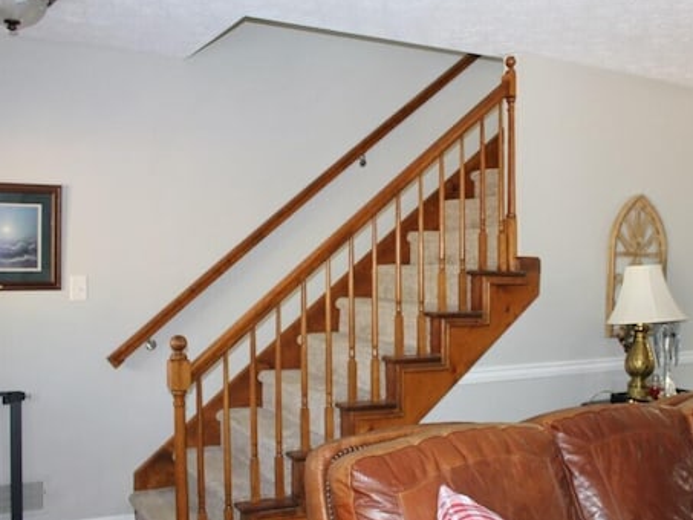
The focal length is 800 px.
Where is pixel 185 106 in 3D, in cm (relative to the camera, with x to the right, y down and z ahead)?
(-82, -79, 422)

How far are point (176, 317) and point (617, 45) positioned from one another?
2.54 meters

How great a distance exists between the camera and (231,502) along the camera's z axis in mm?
3246

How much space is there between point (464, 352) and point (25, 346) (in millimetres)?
2077

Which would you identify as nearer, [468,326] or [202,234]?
[468,326]

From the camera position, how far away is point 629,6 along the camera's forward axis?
10.2 ft

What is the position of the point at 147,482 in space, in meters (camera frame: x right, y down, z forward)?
(-1.00, 1.13, 4.14)

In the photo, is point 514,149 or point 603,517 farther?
point 514,149

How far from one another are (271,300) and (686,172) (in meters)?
2.60

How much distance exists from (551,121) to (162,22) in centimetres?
187

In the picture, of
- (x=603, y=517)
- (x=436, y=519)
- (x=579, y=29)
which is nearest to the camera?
(x=436, y=519)

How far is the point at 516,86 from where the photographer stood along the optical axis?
381 centimetres

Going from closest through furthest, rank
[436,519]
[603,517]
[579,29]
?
1. [436,519]
2. [603,517]
3. [579,29]

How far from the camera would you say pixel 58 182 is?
397 centimetres

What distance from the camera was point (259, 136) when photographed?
14.4 feet

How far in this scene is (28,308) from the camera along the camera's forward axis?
12.9 ft

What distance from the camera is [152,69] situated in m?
4.16

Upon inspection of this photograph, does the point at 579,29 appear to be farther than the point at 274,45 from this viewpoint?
No

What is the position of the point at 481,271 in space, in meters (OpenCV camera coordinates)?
(0.61, 0.05, 3.61)

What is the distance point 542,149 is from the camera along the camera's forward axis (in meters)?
3.90

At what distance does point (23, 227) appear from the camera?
390 cm

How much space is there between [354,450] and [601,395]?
2423mm

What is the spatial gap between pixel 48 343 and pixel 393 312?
5.47ft
